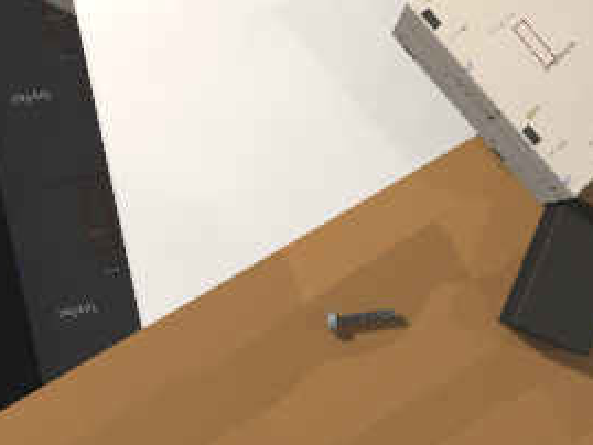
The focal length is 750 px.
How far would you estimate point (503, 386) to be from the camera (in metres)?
0.343

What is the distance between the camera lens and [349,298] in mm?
345

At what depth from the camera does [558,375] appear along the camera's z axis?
344 millimetres

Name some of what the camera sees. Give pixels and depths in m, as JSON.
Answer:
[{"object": "bolt", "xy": [358, 318], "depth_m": 0.337}, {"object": "box", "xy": [580, 14], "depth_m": 0.306}, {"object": "block", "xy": [569, 274], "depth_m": 0.323}]

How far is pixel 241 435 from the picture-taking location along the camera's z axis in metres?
0.341

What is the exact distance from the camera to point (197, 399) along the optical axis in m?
0.342

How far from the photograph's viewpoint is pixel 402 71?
1.148ft

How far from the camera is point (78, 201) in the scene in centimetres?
129.1
